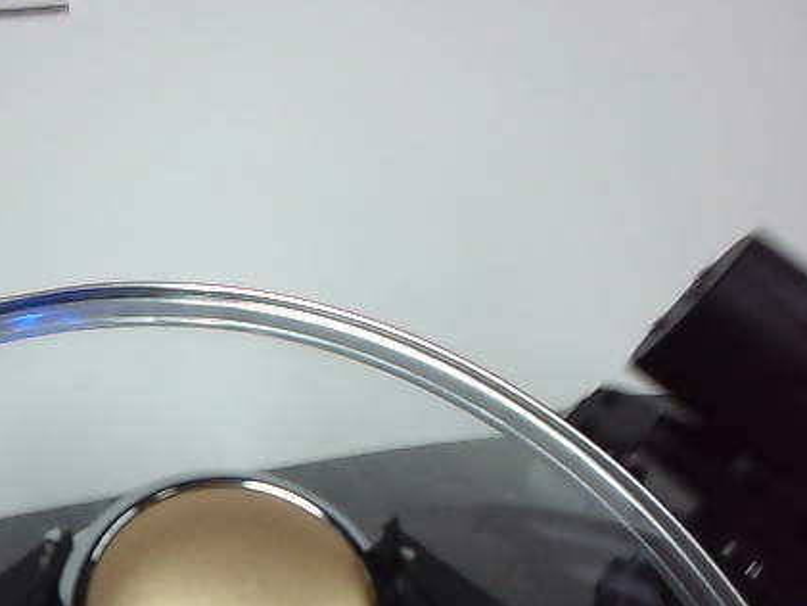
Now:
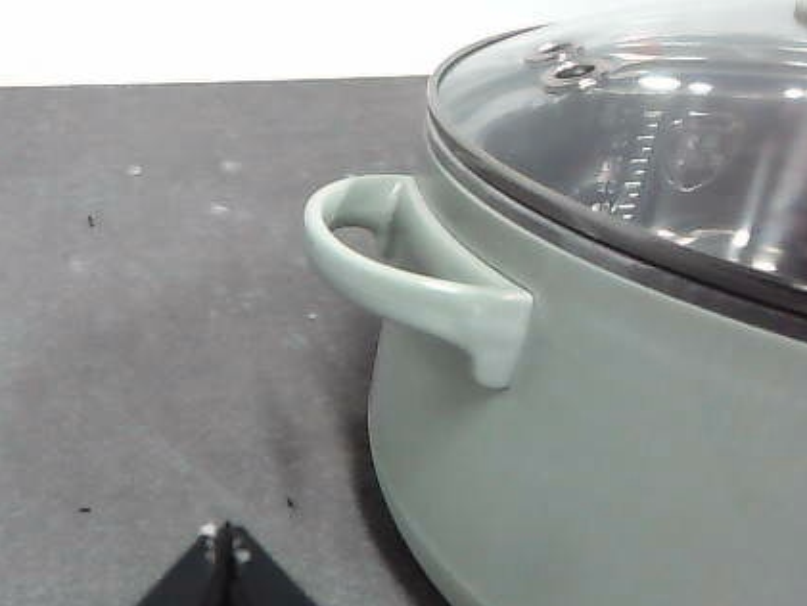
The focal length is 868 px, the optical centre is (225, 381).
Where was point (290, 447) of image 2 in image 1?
out of view
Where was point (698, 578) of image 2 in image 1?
out of view
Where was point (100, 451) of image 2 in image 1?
out of view
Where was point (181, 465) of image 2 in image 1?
out of view
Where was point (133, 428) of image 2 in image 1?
out of view
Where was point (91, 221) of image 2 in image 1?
out of view
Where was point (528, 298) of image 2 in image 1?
out of view
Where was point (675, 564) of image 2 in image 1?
out of view
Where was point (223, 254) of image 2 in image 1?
out of view
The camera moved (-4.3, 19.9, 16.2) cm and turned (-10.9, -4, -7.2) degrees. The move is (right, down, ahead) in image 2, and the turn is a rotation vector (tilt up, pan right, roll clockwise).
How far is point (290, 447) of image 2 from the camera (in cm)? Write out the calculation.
Match in image 1: out of view, so can't triangulate
Depth by eye: about 34.1 cm
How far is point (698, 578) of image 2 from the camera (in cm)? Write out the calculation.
Match in image 1: out of view, so can't triangulate
Depth by eye: about 18.0 cm
